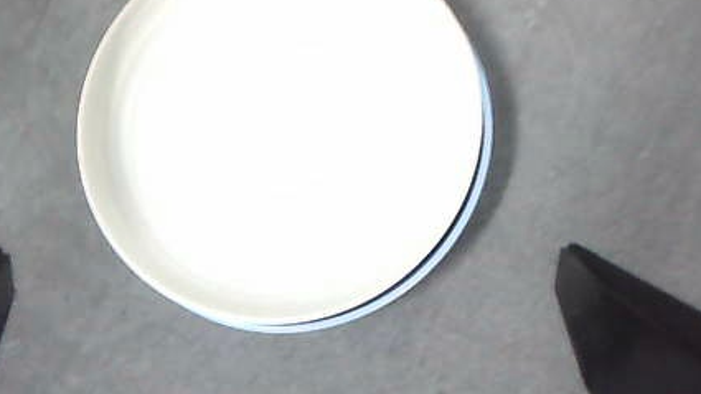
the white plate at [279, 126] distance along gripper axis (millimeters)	261
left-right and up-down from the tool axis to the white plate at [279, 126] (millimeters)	3 left, then 89 down
